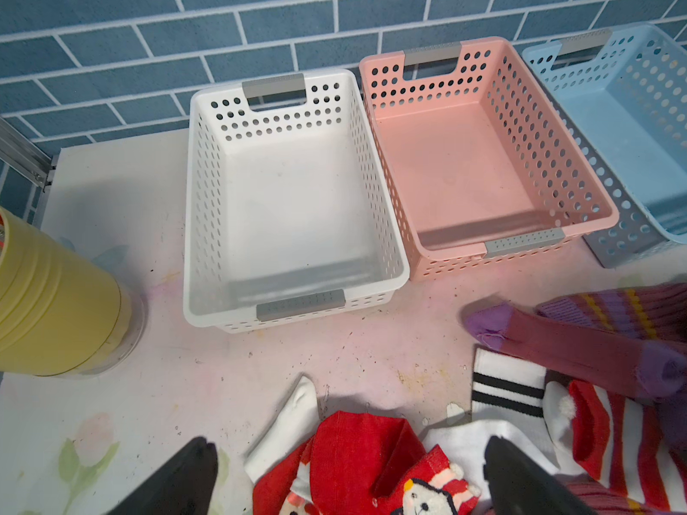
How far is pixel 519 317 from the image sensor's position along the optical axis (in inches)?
11.72

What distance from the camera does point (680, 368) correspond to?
0.23 metres

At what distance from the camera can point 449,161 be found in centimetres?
42.5

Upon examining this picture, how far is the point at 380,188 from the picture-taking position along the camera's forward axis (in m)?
0.32

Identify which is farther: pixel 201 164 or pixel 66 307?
pixel 201 164

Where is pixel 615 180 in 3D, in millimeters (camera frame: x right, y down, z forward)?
(289, -75, 304)

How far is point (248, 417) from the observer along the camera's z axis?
294 mm

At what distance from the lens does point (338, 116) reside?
440 millimetres

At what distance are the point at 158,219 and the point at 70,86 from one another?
0.689 ft

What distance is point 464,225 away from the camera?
0.38 metres

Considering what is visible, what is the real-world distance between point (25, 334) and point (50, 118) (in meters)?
0.38

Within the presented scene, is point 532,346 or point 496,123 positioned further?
point 496,123

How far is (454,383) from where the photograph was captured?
0.985 feet

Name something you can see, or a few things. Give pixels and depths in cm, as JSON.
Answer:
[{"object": "snowman sock", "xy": [359, 450], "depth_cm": 24.7}, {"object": "white basket", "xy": [301, 305], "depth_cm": 26.0}]

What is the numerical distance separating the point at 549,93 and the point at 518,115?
1.54 inches

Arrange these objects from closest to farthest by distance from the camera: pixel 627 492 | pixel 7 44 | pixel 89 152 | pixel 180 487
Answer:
pixel 180 487
pixel 627 492
pixel 7 44
pixel 89 152

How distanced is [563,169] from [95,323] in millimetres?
519

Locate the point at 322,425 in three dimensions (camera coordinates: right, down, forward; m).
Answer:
(-0.019, 0.147, 0.261)
